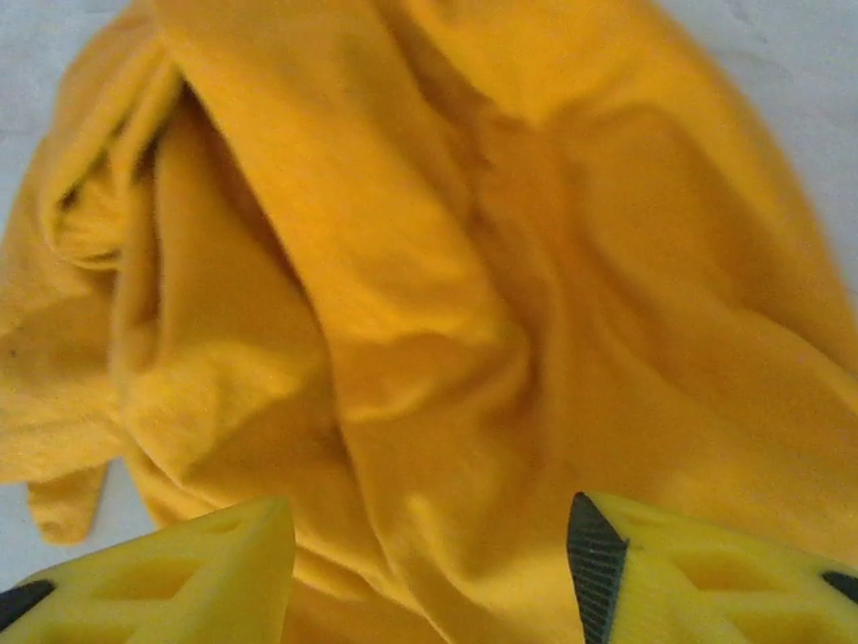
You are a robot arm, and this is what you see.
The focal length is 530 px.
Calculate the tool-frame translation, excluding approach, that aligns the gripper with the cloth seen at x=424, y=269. left 0.1 cm and up 2.2 cm
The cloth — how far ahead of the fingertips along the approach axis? 6.9 cm
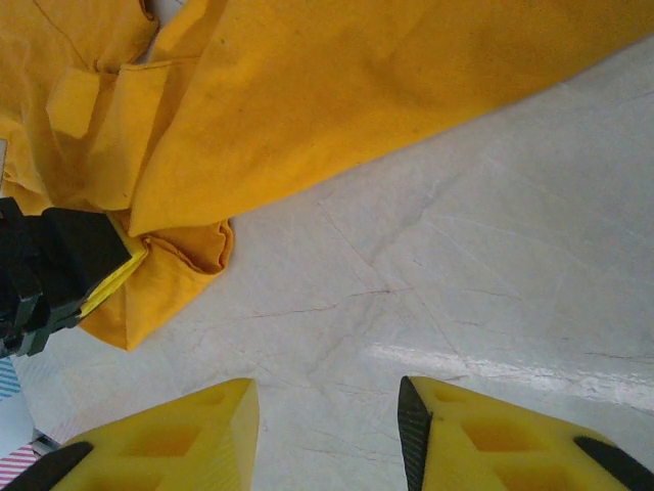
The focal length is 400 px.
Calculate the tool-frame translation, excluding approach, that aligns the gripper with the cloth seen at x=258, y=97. left 3.2 cm and up 5.2 cm
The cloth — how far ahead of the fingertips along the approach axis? 13.2 cm
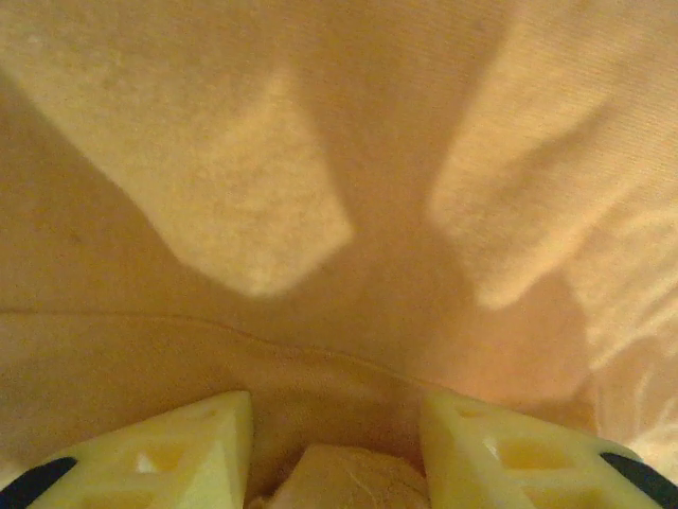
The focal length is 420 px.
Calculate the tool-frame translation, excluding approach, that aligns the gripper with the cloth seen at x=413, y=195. right 1.5 cm and up 4.7 cm
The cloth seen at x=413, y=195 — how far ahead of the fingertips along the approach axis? 1.1 cm
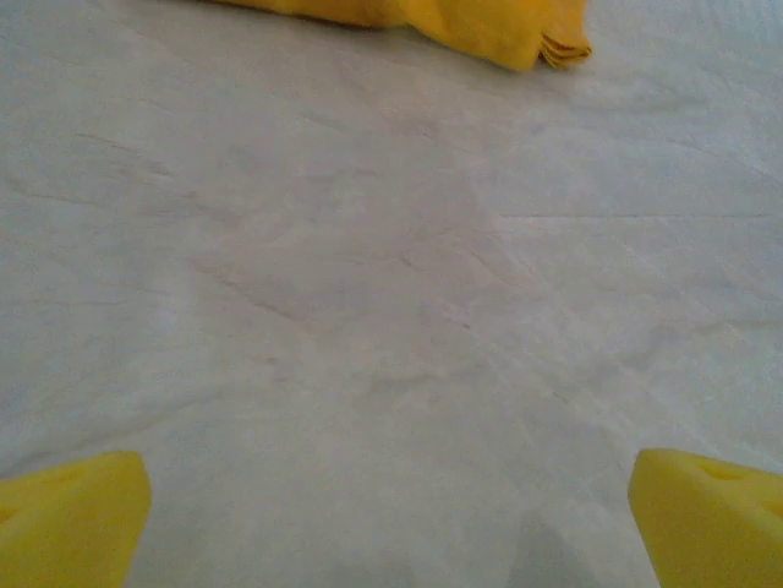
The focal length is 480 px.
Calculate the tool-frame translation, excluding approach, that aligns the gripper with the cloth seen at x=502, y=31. right 4.8 cm and up 8.4 cm
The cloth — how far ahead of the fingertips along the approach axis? 15.4 cm
